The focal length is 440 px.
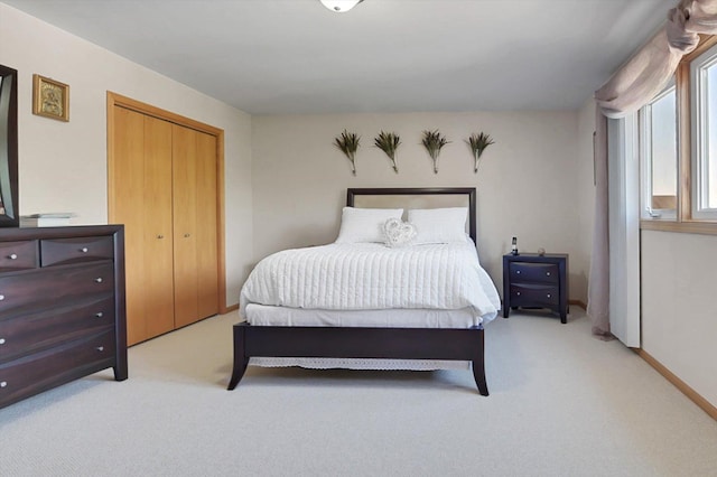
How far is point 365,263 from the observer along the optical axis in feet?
8.83

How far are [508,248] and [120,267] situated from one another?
3987 millimetres

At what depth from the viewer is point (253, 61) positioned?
347 centimetres

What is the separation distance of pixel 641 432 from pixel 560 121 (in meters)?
3.81

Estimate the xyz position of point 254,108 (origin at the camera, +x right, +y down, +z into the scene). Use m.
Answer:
(-1.18, -1.49, 4.97)

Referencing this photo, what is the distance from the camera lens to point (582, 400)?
2.42m

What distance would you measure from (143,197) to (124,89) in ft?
2.89

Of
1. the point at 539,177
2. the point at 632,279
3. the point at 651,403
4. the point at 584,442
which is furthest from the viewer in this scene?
the point at 539,177

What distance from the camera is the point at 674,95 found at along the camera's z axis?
9.00 ft

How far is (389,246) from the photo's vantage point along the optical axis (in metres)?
3.90

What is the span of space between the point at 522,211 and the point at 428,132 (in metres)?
1.43

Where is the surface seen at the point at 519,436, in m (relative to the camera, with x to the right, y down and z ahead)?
(0.75, 0.92, 2.03)

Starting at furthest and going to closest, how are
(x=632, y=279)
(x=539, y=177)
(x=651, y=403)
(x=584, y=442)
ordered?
(x=539, y=177) → (x=632, y=279) → (x=651, y=403) → (x=584, y=442)

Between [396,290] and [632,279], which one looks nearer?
[396,290]

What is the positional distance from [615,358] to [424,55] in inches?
104

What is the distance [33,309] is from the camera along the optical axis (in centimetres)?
234

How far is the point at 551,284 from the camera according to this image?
4.34 meters

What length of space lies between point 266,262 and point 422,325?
3.51 ft

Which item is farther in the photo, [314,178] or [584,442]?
[314,178]

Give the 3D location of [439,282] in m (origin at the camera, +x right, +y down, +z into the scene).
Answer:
(0.48, 0.26, 2.59)

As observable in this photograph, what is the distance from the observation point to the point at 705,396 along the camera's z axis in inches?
89.7

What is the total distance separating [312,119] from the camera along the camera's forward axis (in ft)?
17.3

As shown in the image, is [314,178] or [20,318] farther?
[314,178]
